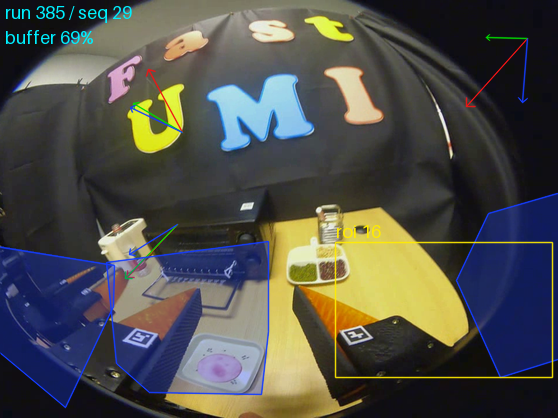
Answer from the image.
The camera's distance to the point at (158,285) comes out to 0.425 m.
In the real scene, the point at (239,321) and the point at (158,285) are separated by 0.300 m, point to point.
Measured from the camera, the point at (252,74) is 0.522 m away.
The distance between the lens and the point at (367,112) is 0.564 m.
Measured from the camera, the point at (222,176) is 0.682 m away.
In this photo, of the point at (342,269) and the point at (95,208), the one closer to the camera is the point at (342,269).
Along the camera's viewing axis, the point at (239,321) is 0.313 m out.
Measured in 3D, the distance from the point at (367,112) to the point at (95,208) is 1.408 m.
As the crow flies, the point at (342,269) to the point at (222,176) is 0.553 m.
